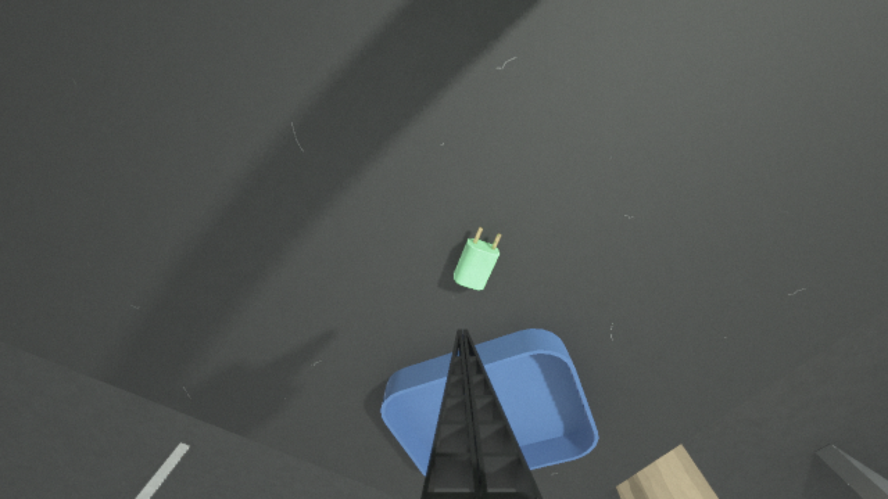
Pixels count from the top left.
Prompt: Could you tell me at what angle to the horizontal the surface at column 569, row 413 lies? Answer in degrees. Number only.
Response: 0

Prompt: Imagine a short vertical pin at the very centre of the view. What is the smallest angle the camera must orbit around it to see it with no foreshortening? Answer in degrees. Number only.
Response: 65

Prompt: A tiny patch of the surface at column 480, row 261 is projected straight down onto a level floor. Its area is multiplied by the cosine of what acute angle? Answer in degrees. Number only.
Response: 0

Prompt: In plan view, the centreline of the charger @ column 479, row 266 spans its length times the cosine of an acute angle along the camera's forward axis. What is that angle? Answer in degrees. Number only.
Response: 16

